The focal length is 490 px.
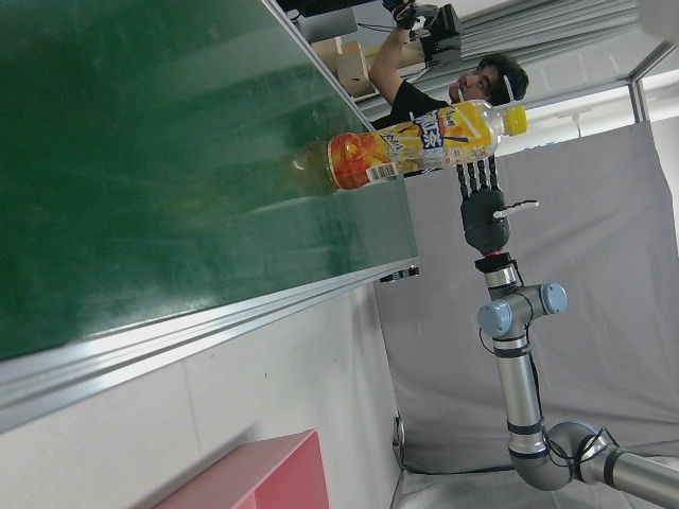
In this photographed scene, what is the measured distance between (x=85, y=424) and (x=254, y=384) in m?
0.32

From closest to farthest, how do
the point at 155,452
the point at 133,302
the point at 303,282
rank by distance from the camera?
the point at 133,302
the point at 303,282
the point at 155,452

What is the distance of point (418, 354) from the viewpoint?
64.08 inches

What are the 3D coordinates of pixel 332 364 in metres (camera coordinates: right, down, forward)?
(-0.018, 0.242, 1.074)

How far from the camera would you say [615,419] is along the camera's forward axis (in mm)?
1478

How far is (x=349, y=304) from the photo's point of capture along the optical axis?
1.31 m

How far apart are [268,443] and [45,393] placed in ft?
1.66

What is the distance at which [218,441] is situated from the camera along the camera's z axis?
1.949 feet

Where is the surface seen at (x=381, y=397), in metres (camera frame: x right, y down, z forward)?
(0.122, 0.430, 1.472)

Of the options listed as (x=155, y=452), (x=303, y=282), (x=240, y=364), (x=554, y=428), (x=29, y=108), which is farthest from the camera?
(x=554, y=428)

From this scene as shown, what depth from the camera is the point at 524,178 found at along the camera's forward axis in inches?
60.08

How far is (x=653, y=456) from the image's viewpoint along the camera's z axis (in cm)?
144.9

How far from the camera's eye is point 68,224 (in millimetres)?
160

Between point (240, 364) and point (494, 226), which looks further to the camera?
point (494, 226)

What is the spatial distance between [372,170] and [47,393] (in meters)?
0.46

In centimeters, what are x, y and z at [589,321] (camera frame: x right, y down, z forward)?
(75.5, 20.7, 148.9)

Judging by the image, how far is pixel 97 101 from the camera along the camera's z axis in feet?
0.61

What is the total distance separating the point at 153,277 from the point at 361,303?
49.40 inches

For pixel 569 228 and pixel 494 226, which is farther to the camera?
pixel 569 228

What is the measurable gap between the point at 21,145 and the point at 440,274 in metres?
1.50

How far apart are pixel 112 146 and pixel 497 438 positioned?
1620 mm

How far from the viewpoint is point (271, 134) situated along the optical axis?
371 mm

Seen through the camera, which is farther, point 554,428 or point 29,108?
point 554,428
